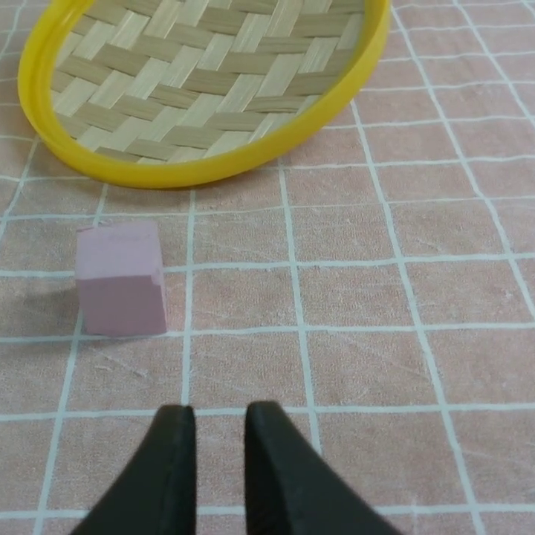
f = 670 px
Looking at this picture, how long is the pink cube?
Around 1.9 inches, longest side.
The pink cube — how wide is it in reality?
I'd put it at 1.4 inches.
